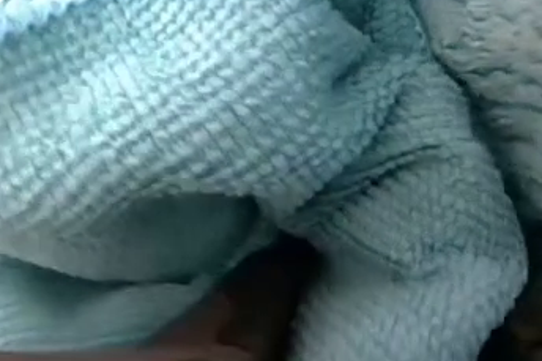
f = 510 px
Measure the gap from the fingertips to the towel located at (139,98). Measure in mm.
60 mm.
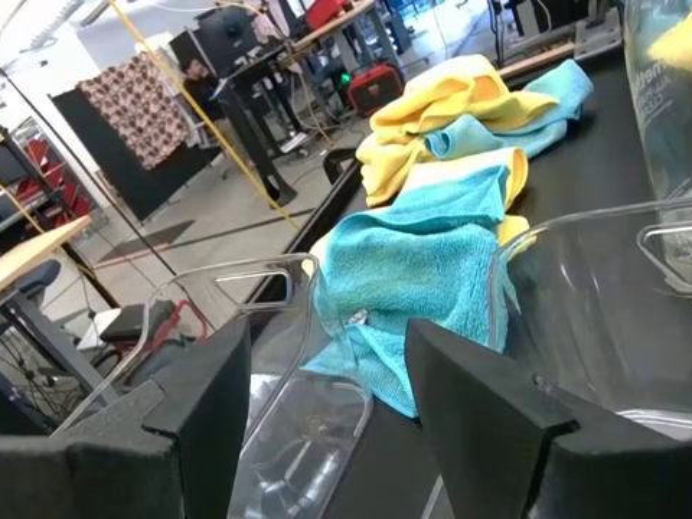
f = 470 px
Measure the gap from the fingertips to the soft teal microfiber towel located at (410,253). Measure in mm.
242 mm.
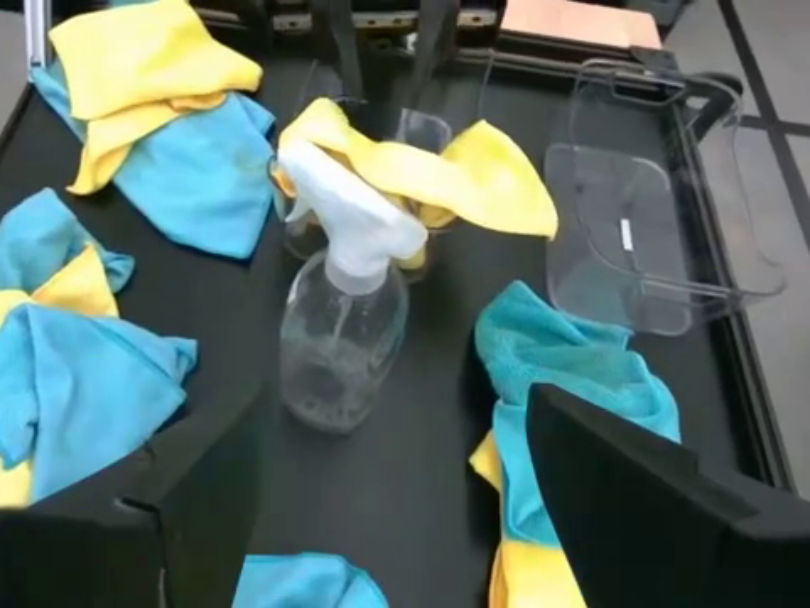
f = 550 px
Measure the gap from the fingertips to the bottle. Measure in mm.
195 mm.
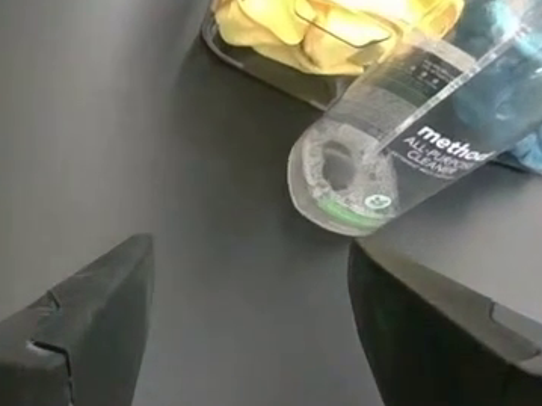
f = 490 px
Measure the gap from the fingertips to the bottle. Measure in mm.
183 mm.
